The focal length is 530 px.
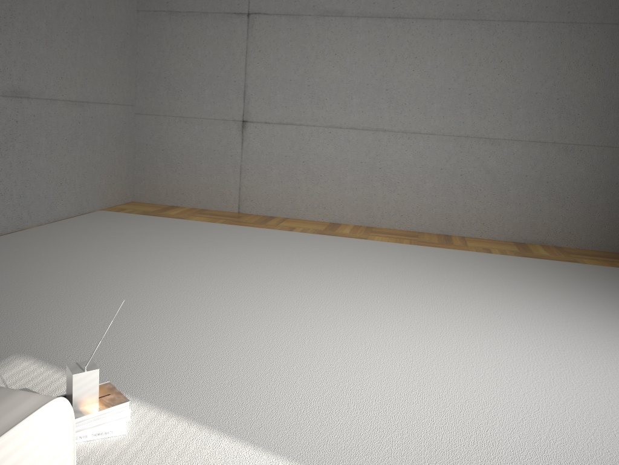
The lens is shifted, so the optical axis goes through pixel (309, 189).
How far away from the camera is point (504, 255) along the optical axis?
201 inches

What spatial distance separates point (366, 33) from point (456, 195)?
6.65 ft

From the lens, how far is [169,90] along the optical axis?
21.0ft

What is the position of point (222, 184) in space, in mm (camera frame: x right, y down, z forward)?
(-1049, -56, 6415)

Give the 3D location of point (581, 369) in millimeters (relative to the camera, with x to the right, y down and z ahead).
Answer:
(1385, 911, 2718)

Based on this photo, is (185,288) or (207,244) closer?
(185,288)

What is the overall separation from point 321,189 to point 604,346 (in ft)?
11.8

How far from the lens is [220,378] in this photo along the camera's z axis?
2371mm

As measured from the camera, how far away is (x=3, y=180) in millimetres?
4584

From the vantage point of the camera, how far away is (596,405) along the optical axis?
235 centimetres

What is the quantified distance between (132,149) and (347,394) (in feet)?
16.6

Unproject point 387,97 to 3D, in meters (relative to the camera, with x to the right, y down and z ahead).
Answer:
(0.86, -1.02, 5.89)

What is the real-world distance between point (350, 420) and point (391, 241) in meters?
3.39

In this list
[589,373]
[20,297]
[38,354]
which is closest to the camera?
[38,354]

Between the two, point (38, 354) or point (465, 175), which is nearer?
point (38, 354)

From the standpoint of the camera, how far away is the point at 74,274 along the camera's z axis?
368 centimetres

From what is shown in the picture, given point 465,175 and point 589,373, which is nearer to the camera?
point 589,373

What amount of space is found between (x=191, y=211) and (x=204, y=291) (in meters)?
2.89

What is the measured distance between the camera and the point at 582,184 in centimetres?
558

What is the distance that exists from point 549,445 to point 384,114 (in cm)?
429

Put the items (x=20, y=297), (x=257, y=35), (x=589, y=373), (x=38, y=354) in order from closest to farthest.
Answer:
(x=38, y=354) → (x=589, y=373) → (x=20, y=297) → (x=257, y=35)

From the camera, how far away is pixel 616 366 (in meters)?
2.78

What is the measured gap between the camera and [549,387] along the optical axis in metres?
2.50
